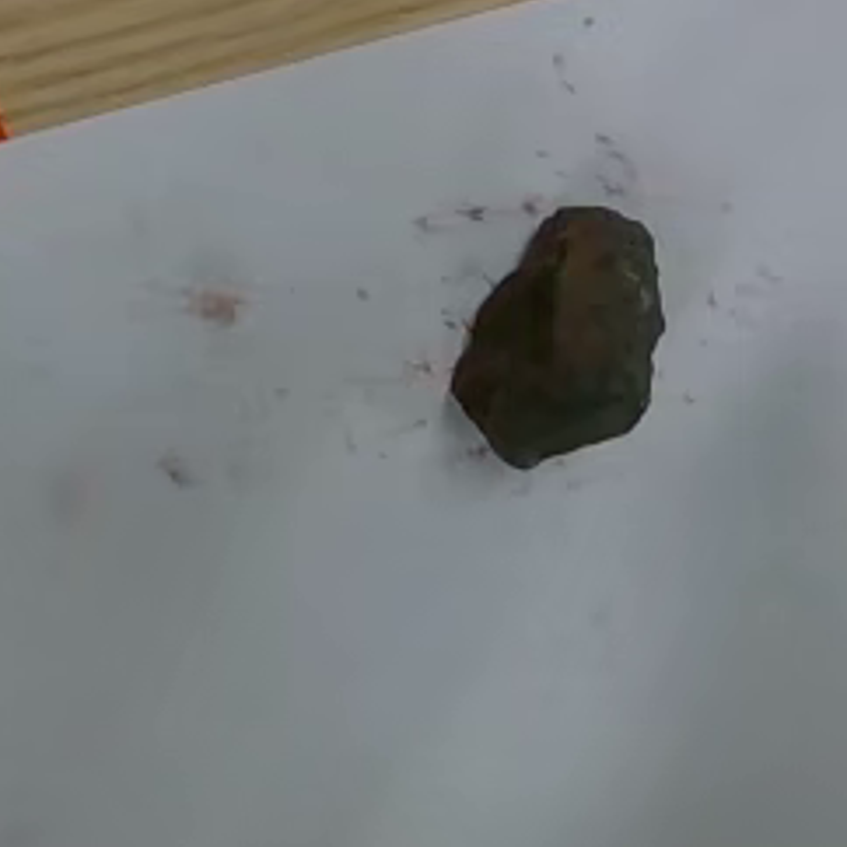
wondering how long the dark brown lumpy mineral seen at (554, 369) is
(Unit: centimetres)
3.0 cm.
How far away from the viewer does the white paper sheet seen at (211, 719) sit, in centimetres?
17.4 cm.
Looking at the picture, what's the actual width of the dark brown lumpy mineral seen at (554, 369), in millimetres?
20 mm.
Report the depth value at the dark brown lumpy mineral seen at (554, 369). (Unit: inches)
5.7 in.
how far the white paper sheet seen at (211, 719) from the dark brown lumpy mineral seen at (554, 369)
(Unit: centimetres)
6.7 cm.
